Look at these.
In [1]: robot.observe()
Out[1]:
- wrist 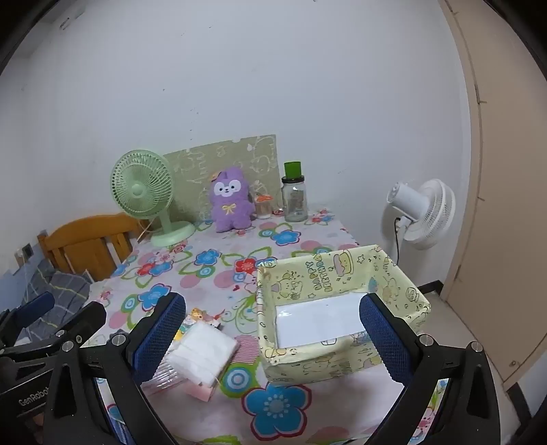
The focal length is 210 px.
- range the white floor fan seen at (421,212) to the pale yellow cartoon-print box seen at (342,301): 55.7 centimeters
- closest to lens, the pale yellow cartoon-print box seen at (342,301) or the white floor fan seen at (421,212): the pale yellow cartoon-print box
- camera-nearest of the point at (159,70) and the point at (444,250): the point at (159,70)
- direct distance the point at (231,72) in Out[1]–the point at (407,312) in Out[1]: 81.8 centimeters
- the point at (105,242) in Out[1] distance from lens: 78.3 centimeters
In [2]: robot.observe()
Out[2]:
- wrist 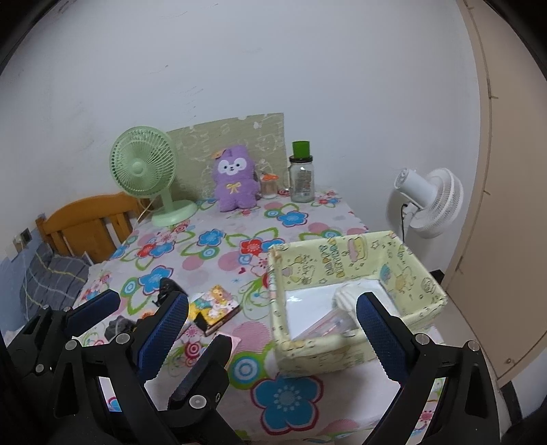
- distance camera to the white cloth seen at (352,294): 24.0 centimeters
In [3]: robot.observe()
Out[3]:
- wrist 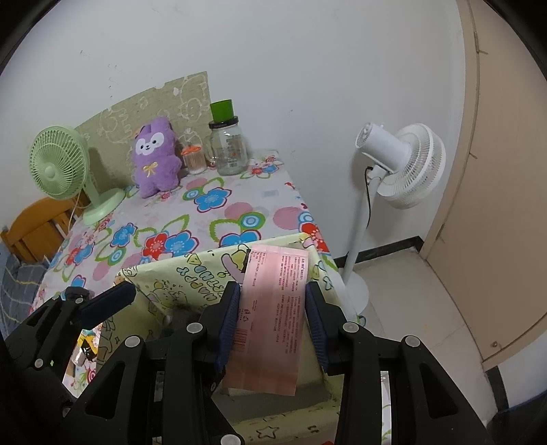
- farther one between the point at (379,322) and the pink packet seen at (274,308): the point at (379,322)
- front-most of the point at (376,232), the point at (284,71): the point at (284,71)
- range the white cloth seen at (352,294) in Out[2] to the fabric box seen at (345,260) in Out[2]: 7.1 centimeters
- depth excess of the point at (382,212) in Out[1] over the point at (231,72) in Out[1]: 26.2 centimeters
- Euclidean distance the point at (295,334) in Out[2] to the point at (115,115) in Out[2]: 91.9 centimeters
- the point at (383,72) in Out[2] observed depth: 53.0 centimeters
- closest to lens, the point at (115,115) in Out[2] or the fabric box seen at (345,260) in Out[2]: the fabric box seen at (345,260) in Out[2]
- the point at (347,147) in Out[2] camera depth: 69.2 centimeters
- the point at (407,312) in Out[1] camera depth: 21.6 centimeters
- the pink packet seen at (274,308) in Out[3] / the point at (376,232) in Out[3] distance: 104.9 centimeters
